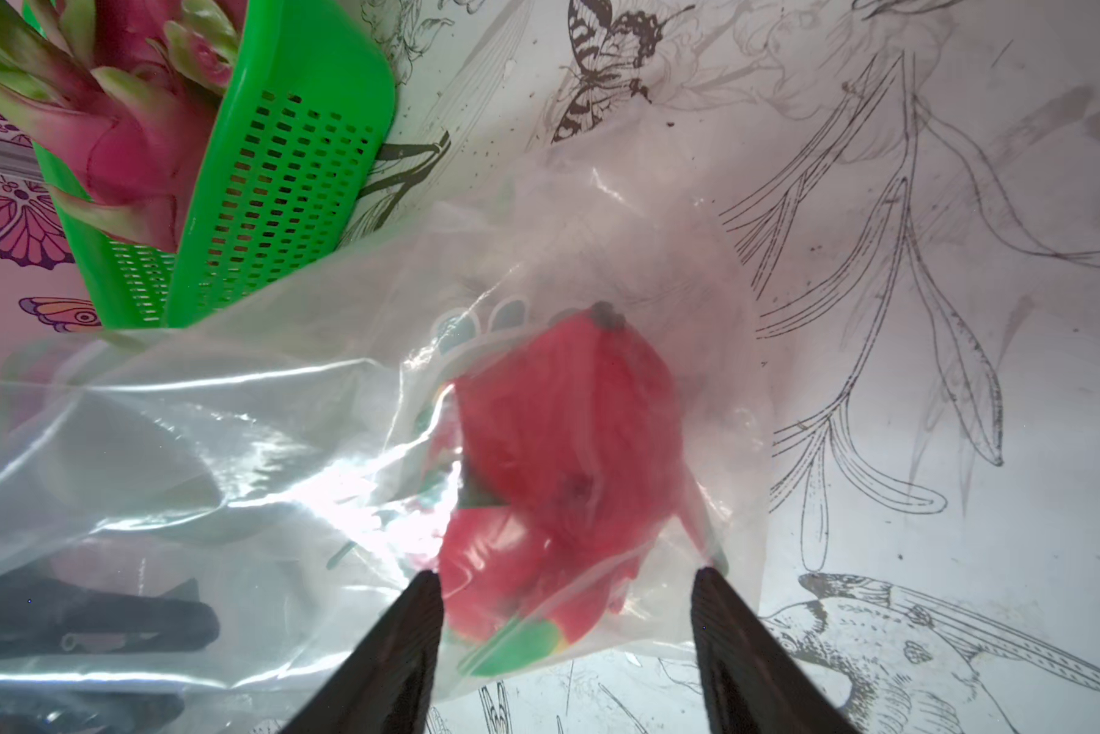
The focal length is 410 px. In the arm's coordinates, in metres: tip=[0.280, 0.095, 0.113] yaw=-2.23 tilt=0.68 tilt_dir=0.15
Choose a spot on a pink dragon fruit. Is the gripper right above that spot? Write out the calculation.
Pink dragon fruit: at (153, 123)
Where the gripper would land: (685, 478)
Error right in the picture ~ -0.285 m
Error up in the picture ~ 0.177 m
Picture right, in the arm's axes = (cos(yaw), sin(yaw)) = (cos(-2.23), sin(-2.23)) = (-0.612, -0.790)
Picture up, in the arm's axes = (-sin(yaw), cos(yaw)) = (0.790, -0.612)
Move = error right * picture right + error up * picture up = -0.285 * (-0.612, -0.790) + 0.177 * (0.790, -0.612) = (0.314, 0.117) m
Target = tip + move = (0.280, 0.095) + (0.314, 0.117) = (0.594, 0.212) m
Length of the move = sqrt(0.314**2 + 0.117**2) = 0.335 m
Lined up (within 0.02 m)? 0.335 >= 0.02, so no
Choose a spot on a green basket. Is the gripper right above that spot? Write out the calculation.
Green basket: at (308, 108)
Where the gripper would land: (685, 478)
Error right in the picture ~ -0.178 m
Error up in the picture ~ 0.171 m
Picture right, in the arm's axes = (cos(yaw), sin(yaw)) = (cos(-2.23), sin(-2.23)) = (-0.612, -0.790)
Picture up, in the arm's axes = (-sin(yaw), cos(yaw)) = (0.790, -0.612)
Move = error right * picture right + error up * picture up = -0.178 * (-0.612, -0.790) + 0.171 * (0.790, -0.612) = (0.244, 0.036) m
Target = tip + move = (0.280, 0.095) + (0.244, 0.036) = (0.524, 0.131) m
Length of the move = sqrt(0.244**2 + 0.036**2) = 0.247 m
Lined up (within 0.02 m)? 0.247 >= 0.02, so no
